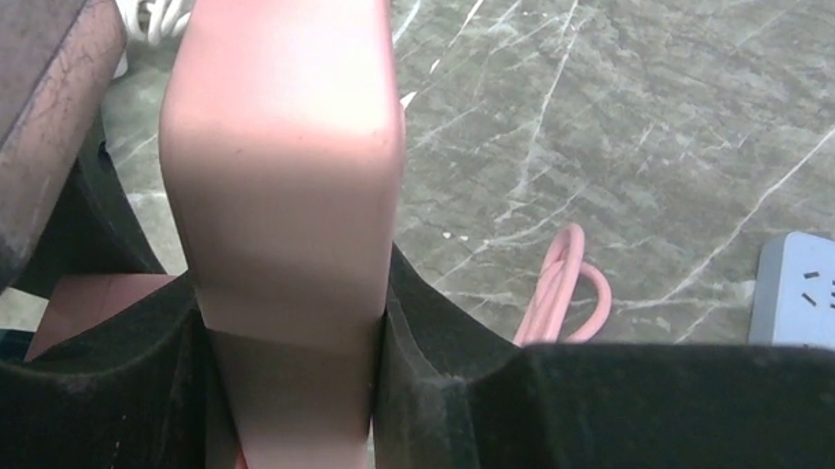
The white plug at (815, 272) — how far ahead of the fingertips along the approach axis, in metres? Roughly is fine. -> approximately 0.08 metres
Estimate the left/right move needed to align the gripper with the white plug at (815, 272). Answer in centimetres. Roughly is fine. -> right: 27 centimetres
